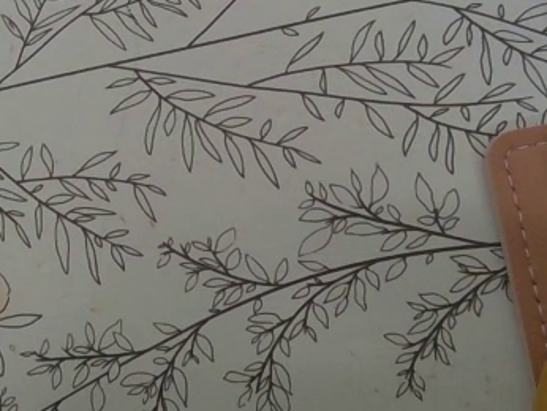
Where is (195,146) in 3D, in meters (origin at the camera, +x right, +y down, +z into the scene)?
(-0.014, -0.011, 0.113)

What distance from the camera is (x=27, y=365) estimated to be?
0.371 ft

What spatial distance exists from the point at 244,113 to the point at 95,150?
0.029 metres

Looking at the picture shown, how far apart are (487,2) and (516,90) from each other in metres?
0.017

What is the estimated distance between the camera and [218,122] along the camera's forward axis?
0.113 m

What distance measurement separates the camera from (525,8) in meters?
0.109

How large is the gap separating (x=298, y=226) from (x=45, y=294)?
4.9 cm

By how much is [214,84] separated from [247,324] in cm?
4.4

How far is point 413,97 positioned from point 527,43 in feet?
0.069

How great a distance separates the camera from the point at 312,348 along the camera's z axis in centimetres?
10.8

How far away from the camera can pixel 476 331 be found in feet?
0.348

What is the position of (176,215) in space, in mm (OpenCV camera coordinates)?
(-18, 2, 113)

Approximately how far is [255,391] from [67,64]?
7.0cm

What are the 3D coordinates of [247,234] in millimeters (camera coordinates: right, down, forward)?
(-5, 5, 111)

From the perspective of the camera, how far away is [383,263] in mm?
108

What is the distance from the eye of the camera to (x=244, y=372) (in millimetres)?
109

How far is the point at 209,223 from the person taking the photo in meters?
0.112

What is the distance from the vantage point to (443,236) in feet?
0.353
